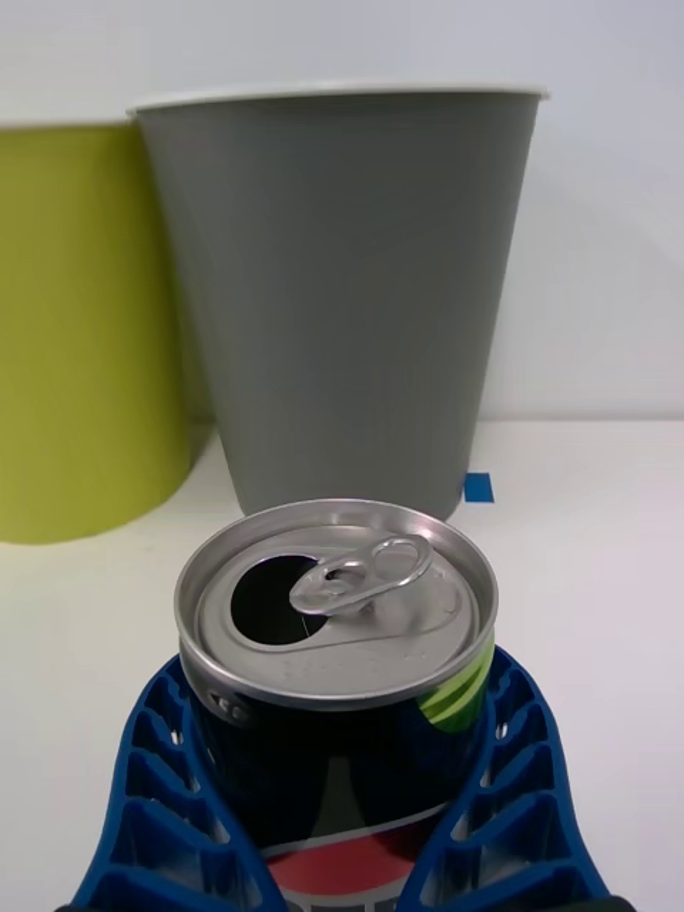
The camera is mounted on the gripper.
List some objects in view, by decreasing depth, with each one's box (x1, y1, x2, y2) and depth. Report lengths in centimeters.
1. blue tape piece: [463, 472, 494, 503], 38.7 cm
2. yellow-green bin: [0, 124, 190, 543], 32.9 cm
3. gray bin: [137, 90, 542, 519], 23.4 cm

